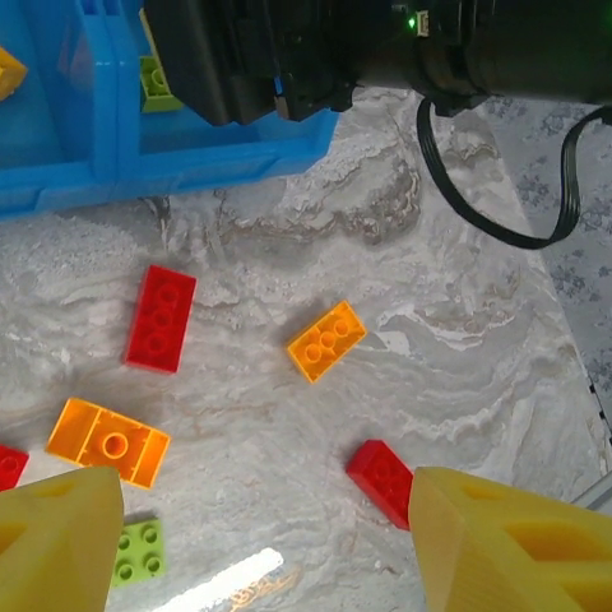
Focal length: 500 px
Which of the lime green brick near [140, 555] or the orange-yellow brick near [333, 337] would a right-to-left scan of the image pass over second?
the lime green brick
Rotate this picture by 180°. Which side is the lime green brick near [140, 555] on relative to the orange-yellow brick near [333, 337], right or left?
right
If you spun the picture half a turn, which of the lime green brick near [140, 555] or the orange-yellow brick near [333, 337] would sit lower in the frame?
the orange-yellow brick
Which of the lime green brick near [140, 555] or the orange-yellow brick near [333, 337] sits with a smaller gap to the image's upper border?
the orange-yellow brick
